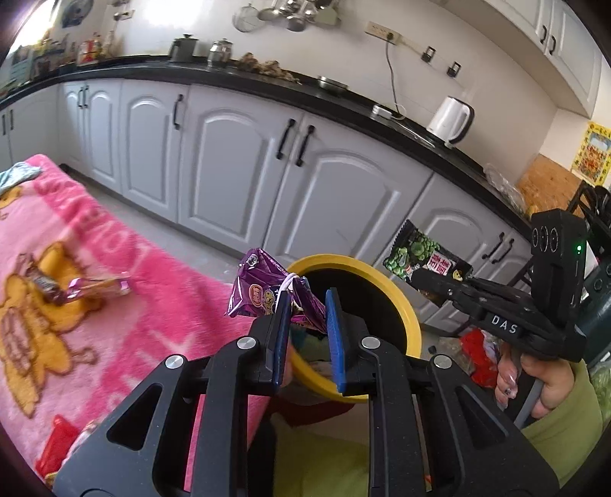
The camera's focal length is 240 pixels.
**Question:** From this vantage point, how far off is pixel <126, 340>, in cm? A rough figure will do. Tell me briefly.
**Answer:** Close to 17 cm.

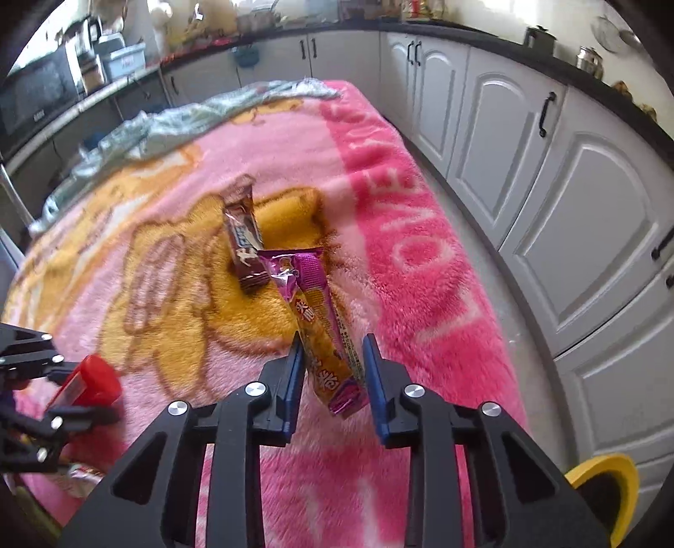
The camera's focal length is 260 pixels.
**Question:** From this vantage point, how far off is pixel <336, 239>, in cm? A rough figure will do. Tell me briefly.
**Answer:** Close to 18 cm.

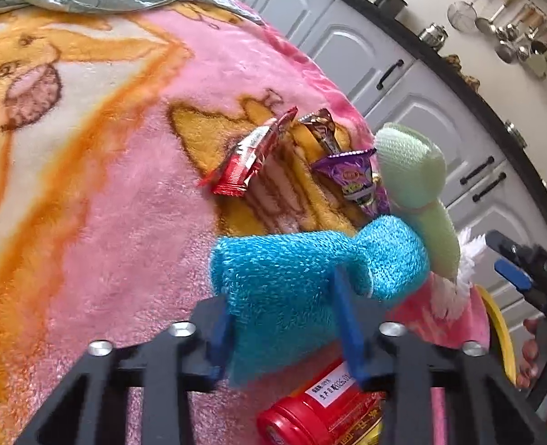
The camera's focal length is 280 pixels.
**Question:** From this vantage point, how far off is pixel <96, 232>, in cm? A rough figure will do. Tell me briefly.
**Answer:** Close to 12 cm.

